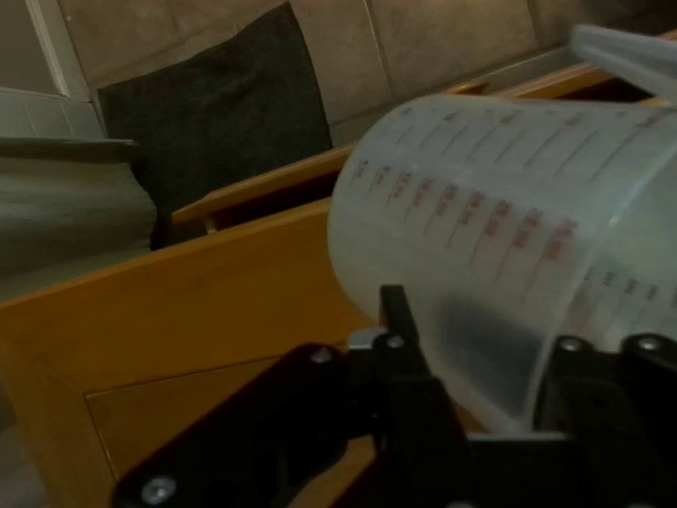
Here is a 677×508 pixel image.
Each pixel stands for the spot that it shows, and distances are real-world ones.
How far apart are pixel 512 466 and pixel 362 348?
0.050 m

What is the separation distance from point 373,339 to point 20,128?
4.168 ft

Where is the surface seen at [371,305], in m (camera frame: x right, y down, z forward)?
(0.012, 0.019, 0.189)

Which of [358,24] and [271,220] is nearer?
[271,220]

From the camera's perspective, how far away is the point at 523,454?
0.300ft

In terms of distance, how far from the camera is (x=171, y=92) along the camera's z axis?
1.349 meters

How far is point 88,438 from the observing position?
0.405 m

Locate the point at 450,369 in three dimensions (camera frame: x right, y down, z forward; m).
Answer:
(0.033, 0.034, 0.154)

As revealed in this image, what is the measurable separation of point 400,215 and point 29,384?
1.248 feet

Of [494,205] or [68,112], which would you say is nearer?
[494,205]

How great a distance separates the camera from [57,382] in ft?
1.336

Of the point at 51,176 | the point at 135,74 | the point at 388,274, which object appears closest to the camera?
the point at 388,274

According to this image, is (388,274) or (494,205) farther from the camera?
(388,274)

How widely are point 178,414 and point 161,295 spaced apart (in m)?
0.090

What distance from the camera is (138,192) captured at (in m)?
1.346

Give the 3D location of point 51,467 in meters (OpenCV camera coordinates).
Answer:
(-0.235, 0.174, 0.422)

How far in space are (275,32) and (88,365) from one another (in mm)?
1029

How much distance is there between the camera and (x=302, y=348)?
0.402 feet

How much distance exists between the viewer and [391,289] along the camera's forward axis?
0.536 feet

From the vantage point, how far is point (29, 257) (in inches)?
41.86

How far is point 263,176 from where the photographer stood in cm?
46.4

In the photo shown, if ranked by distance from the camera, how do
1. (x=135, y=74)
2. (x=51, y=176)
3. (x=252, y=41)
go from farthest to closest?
(x=135, y=74), (x=252, y=41), (x=51, y=176)

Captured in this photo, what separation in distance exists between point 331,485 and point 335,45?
1.049 metres
